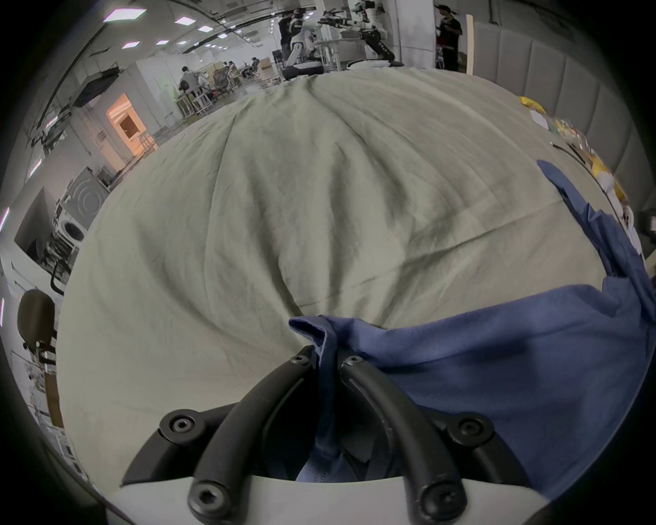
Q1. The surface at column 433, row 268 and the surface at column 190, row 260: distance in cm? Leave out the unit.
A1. 17.2

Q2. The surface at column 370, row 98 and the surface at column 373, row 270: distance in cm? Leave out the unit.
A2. 31.0

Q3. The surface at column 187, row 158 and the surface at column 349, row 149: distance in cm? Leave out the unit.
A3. 30.0

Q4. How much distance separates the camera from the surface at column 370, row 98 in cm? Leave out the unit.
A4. 24.2

